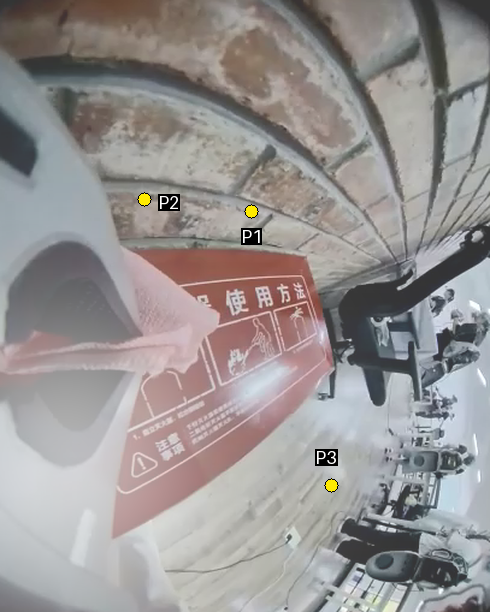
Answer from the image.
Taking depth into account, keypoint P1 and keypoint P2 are 0.10 m apart.
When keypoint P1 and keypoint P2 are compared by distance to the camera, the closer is keypoint P2.
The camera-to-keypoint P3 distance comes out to 0.94 m.
